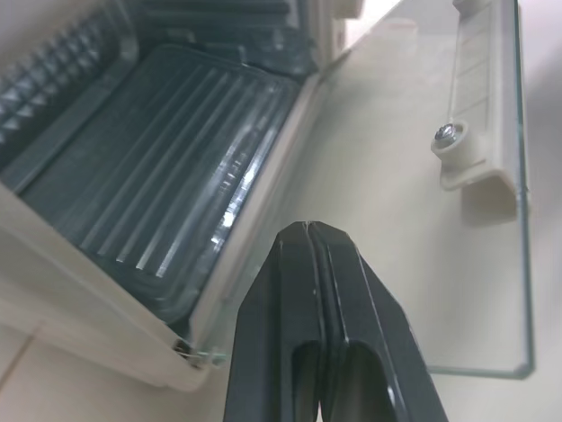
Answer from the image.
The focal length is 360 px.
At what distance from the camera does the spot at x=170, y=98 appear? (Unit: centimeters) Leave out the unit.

29.3

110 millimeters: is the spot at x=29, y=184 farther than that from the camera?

Yep

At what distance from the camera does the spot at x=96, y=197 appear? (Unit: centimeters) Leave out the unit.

24.5

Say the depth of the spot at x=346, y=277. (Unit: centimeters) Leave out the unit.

6.8

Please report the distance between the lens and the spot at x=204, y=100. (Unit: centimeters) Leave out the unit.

28.7

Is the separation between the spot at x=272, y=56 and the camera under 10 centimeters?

Nope

